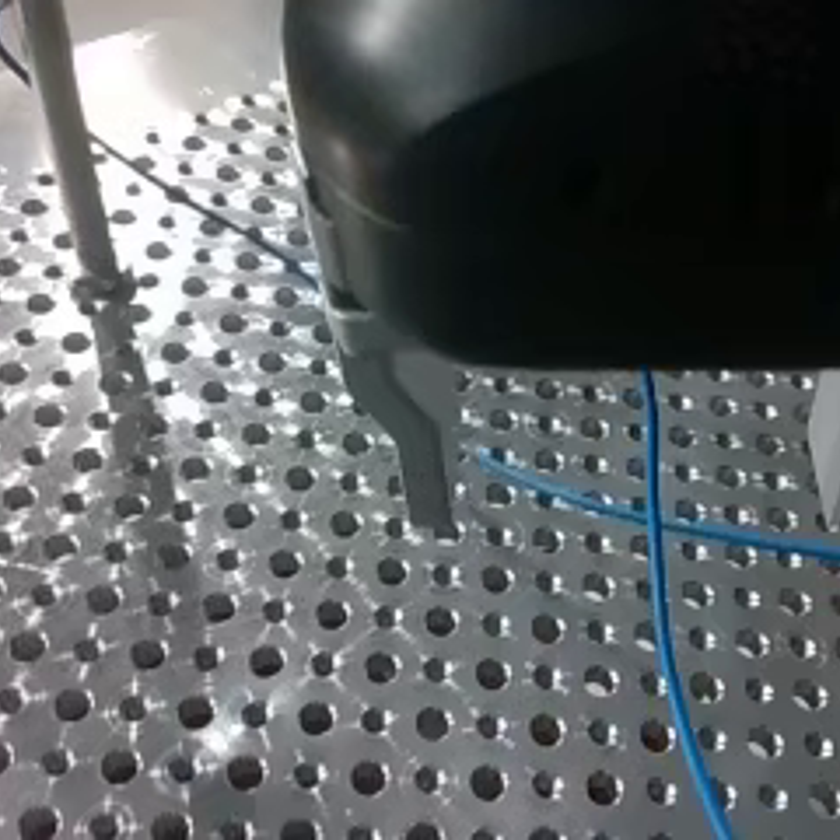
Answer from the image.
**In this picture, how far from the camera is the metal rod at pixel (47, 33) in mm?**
267

